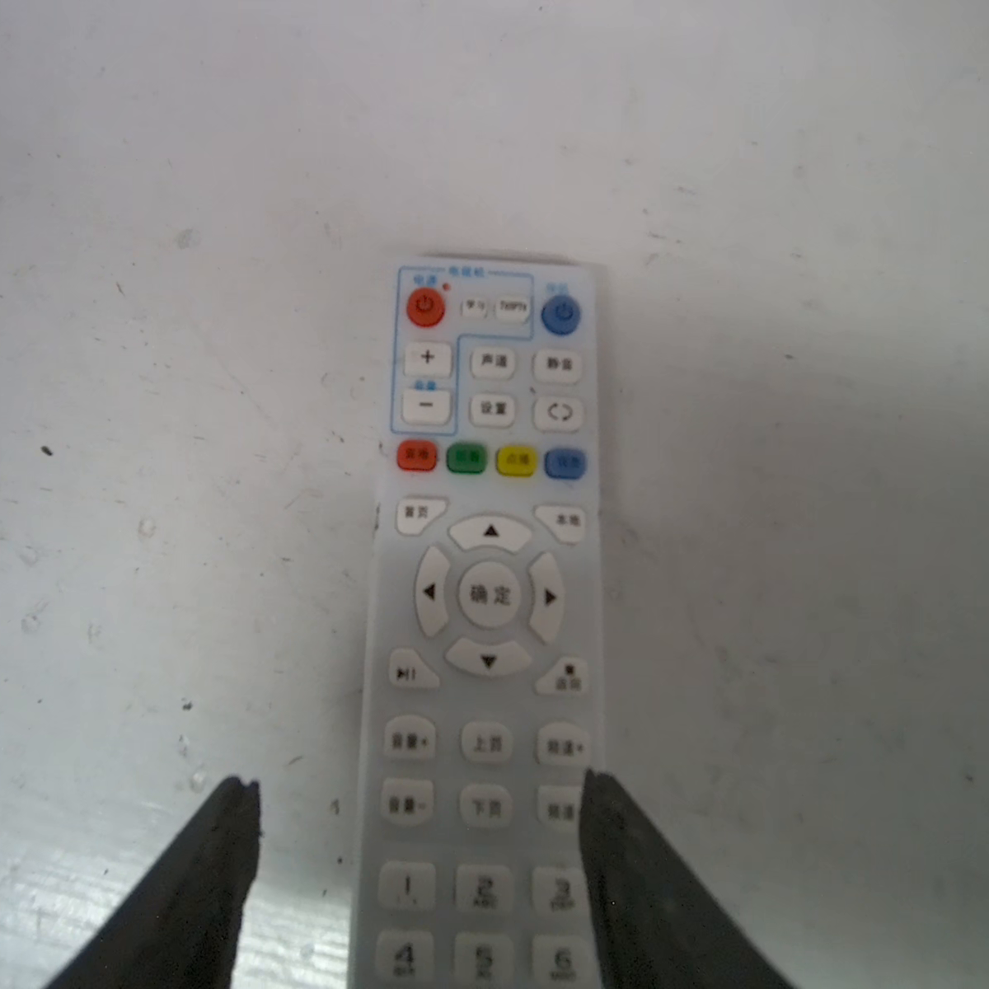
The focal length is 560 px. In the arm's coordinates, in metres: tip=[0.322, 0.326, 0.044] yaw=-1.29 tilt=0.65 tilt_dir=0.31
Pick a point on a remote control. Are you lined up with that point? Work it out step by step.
Remote control: at (485, 661)
Going straight down, the gripper lands at: (415, 777)
Gap right in the picture: about 0.013 m
Gap up in the picture: about 0.020 m
Picture right, in the arm's axes = (cos(yaw), sin(yaw)) = (cos(-1.29), sin(-1.29)) = (0.277, -0.961)
Picture up, in the arm's axes = (-sin(yaw), cos(yaw)) = (0.961, 0.277)
Move = gap right * picture right + gap up * picture up = 0.013 * (0.277, -0.961) + 0.020 * (0.961, 0.277) = (0.023, -0.007) m
Goal = tip + move = (0.322, 0.326) + (0.023, -0.007) = (0.345, 0.319) m
Length of the move = sqrt(0.023^2 + (-0.007)^2) = 0.024 m
Lined up (within 0.02 m)? 0.024 >= 0.02, so no
